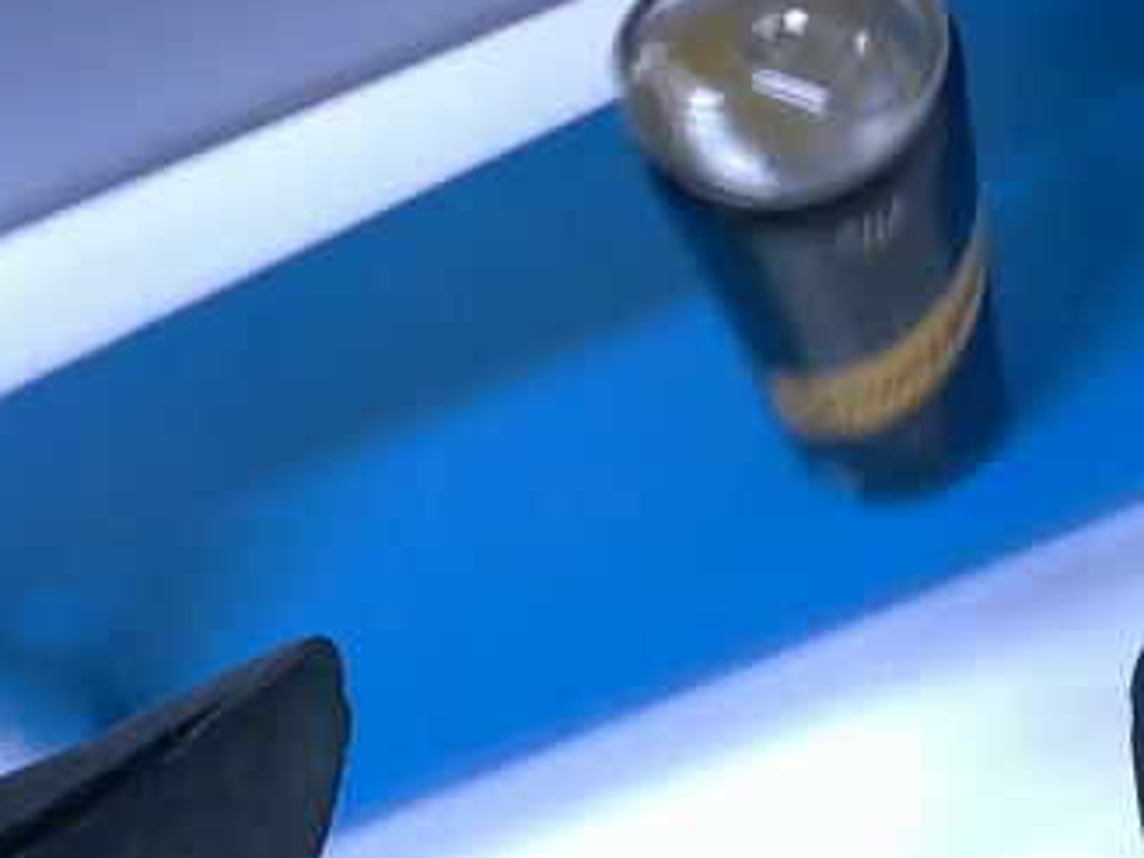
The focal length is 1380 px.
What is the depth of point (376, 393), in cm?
41.3
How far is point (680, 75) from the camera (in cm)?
22.3
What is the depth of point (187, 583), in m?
0.40
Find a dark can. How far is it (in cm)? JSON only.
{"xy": [795, 89], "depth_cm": 22.1}
